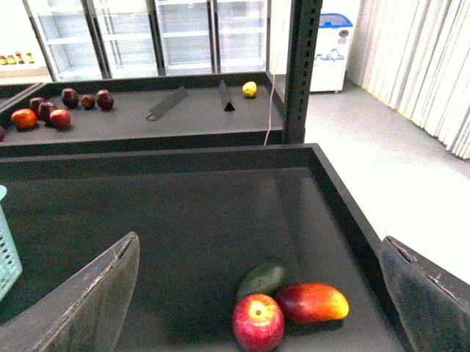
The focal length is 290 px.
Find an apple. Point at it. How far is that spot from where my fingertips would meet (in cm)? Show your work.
Where the fingertips would meet: at (258, 245), depth ~ 10.0 cm
Apple: at (258, 321), depth ~ 42.4 cm
Forward = object depth - fingertip depth = 42.4 - 10.0 = 32.4 cm
Right of the fingertips ~ 2.6 cm
Down from the fingertips ~ 18.5 cm
Straight-line distance = sqrt(forward**2 + right**2 + down**2) = sqrt(32.4**2 + 2.6**2 + 18.5**2) = 37.4 cm
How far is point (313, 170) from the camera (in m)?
0.85
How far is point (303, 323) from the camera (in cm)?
48.1
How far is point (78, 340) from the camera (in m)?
0.07
